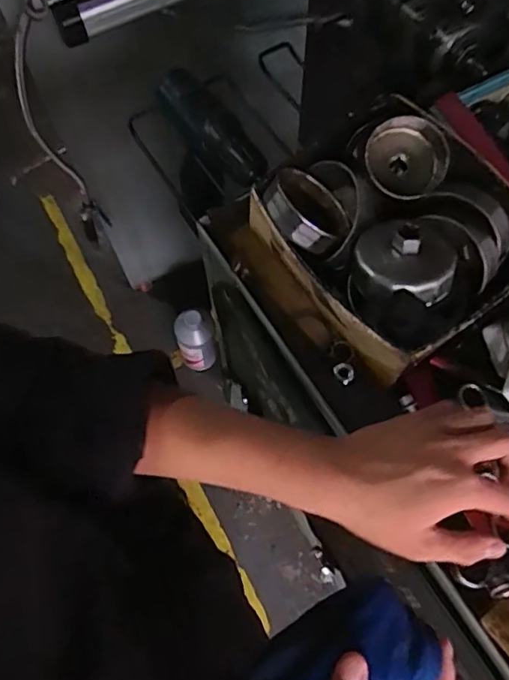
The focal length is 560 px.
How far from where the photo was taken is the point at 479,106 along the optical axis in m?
0.569

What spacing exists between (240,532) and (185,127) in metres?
1.001

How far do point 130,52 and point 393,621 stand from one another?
75.5 cm

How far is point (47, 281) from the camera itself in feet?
5.397

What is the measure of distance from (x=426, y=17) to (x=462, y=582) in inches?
21.61

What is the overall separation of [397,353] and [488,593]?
190mm

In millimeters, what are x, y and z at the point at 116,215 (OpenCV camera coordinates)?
(-279, -251, 1117)

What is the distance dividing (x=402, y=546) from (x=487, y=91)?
1.449 feet

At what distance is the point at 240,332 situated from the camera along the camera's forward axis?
0.561 m

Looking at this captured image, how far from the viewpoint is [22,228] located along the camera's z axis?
5.384ft

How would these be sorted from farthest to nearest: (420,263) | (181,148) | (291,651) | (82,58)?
1. (82,58)
2. (181,148)
3. (420,263)
4. (291,651)

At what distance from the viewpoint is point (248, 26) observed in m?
0.815

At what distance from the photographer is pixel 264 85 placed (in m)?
0.911

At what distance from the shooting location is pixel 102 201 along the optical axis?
1065 mm

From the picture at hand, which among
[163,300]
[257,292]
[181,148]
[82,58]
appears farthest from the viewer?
[163,300]

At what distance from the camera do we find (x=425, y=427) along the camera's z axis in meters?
0.387

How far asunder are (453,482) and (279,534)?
105.4 centimetres

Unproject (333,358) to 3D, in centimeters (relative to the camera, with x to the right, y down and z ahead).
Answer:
(6.8, 1.6, 49.6)

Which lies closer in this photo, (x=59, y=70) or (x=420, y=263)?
(x=420, y=263)

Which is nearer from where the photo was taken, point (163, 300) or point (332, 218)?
point (332, 218)

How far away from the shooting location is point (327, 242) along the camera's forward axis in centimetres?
46.2

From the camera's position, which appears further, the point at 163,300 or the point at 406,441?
the point at 163,300

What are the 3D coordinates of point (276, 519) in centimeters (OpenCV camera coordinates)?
(5.0, 43.4, 135.2)
